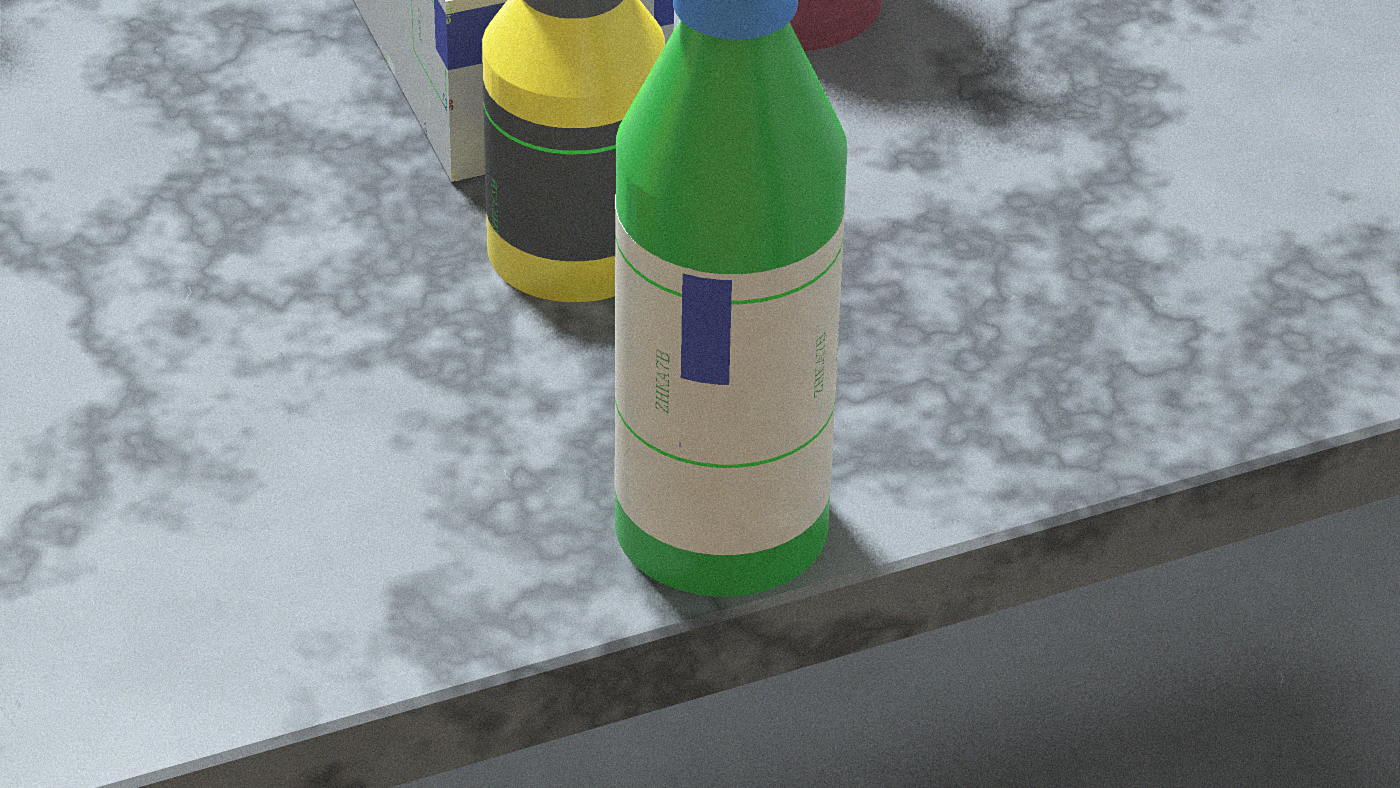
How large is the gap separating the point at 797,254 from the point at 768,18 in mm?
64

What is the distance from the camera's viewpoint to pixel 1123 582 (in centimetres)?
228.8

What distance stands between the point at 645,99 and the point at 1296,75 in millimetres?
323

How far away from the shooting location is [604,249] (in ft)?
3.677

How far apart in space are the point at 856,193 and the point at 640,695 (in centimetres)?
20.0

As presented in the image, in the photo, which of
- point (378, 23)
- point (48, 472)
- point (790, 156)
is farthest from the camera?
point (378, 23)

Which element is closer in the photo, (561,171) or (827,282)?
(827,282)

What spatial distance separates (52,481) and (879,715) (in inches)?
46.32

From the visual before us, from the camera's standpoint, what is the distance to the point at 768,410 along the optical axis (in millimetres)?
1001

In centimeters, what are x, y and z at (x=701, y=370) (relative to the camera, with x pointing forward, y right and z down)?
(99.0, 0.0, -0.6)

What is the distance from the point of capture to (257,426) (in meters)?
1.089

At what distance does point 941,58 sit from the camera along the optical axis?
1.224 m

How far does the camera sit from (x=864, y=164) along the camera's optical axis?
118.3 cm

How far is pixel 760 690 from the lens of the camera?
87.29 inches

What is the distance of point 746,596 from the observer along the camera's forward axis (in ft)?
3.414

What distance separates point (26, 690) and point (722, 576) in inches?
7.14

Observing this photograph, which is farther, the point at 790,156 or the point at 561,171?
the point at 561,171

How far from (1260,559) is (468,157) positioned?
1215mm

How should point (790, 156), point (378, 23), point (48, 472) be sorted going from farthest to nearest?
point (378, 23), point (48, 472), point (790, 156)

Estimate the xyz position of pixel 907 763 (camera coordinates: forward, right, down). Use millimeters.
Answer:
(2176, 114, 203)

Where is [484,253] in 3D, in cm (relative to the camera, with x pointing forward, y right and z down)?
(114.8, -6.2, -4.1)

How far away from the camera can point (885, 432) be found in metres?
1.091
